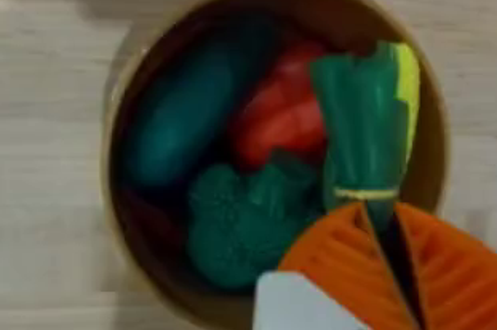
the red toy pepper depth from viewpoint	24.6 centimeters
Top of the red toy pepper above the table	6.6 centimeters
